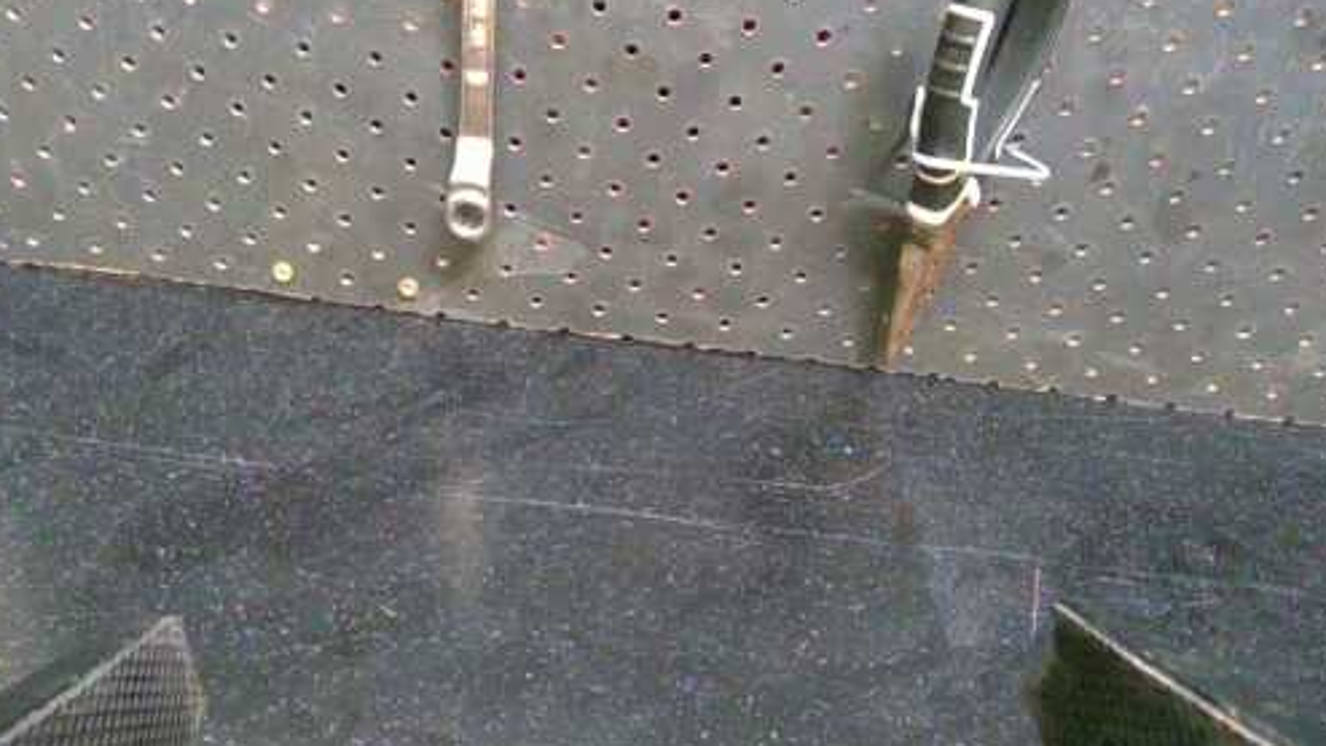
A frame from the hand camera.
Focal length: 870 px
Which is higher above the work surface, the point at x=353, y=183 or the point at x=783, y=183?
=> The point at x=783, y=183
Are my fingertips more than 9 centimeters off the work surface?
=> Yes
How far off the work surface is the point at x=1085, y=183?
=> 9 centimeters
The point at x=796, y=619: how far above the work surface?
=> 0 centimeters
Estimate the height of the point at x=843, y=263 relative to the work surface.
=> 5 centimeters
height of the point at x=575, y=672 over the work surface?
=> 0 centimeters
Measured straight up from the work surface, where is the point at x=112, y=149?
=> 6 centimeters
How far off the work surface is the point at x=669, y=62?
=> 11 centimeters
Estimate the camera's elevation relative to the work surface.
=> 21 centimeters
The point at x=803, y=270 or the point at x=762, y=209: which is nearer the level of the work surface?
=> The point at x=803, y=270
